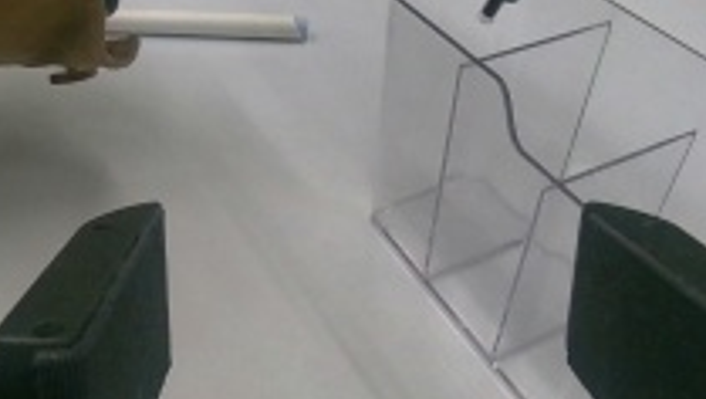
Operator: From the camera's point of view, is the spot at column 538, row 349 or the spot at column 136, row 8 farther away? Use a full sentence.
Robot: Out of the spot at column 136, row 8 and the spot at column 538, row 349, the one further from the camera is the spot at column 136, row 8.
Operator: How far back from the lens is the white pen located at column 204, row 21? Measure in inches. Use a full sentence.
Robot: Measured from the camera, the white pen located at column 204, row 21 is 15.7 inches away.
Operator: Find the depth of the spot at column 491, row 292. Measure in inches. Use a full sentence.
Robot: The distance between the camera and the spot at column 491, row 292 comes out to 9.4 inches.
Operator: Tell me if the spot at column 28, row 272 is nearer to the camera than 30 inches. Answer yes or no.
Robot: yes
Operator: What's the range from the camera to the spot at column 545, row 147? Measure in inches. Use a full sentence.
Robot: From where the picture was taken, the spot at column 545, row 147 is about 10.5 inches away.
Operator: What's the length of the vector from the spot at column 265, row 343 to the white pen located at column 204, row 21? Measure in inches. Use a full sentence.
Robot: In the real scene, the spot at column 265, row 343 and the white pen located at column 204, row 21 are separated by 8.4 inches, point to point.
